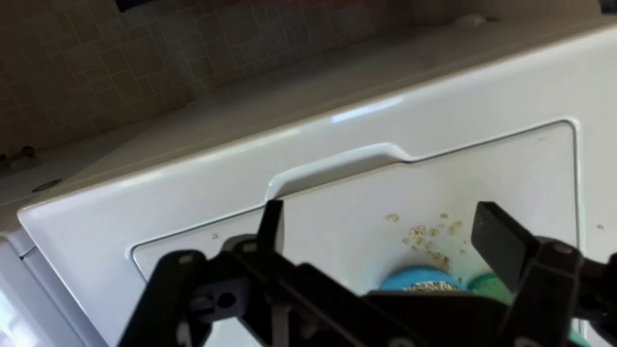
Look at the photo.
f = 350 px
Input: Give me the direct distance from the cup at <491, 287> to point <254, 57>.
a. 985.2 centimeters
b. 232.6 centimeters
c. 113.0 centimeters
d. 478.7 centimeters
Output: c
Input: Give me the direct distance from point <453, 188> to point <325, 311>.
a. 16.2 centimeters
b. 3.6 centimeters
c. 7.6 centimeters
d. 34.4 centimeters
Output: d
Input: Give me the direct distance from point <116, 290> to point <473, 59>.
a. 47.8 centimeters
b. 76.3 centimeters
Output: a
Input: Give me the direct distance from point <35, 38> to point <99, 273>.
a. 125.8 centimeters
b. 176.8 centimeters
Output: a
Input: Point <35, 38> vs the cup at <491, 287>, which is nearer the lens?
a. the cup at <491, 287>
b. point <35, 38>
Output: a
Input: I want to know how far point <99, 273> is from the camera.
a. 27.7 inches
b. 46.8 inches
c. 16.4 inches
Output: c
